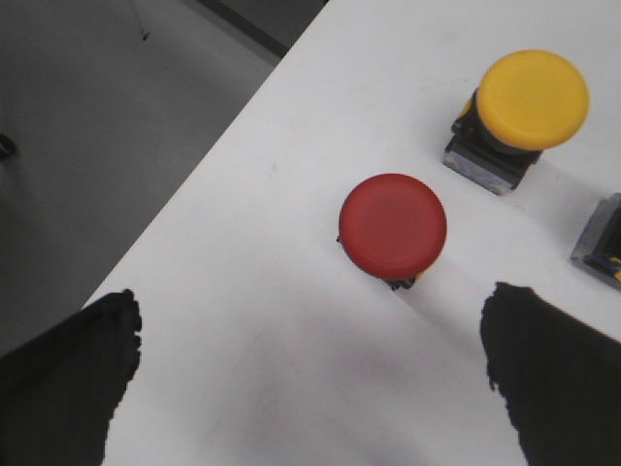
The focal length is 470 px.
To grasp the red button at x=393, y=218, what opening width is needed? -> Approx. 1.5 inches.
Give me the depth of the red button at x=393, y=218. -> Approx. 6.7 inches.
